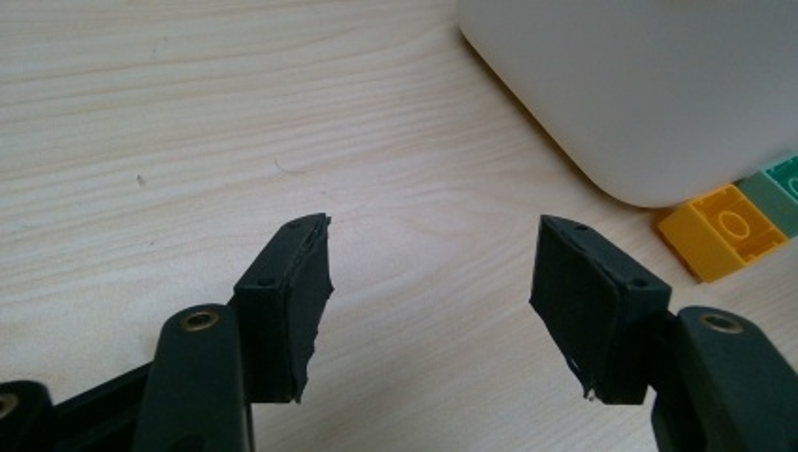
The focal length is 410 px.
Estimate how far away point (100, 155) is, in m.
0.160
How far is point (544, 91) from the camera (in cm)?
18.8
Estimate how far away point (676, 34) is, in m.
0.132
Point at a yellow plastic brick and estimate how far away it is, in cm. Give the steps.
Location: (719, 230)
Edge pixels: (682, 253), (757, 210)
Size in the image = sqrt((757 - 682)^2 + (253 - 210)^2) = 86 px
Real size: about 3.6 cm
Depth = focal length * real size / size in the image = 410 * 3.6 / 86 = 17.2 cm
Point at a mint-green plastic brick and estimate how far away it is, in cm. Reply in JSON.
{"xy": [768, 187], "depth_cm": 18.5}
